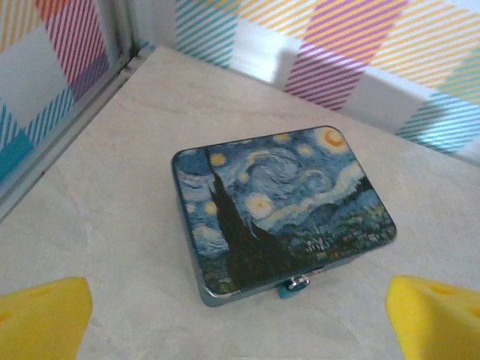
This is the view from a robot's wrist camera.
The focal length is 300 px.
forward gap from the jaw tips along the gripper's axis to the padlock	122 millimetres.
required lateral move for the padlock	Right.
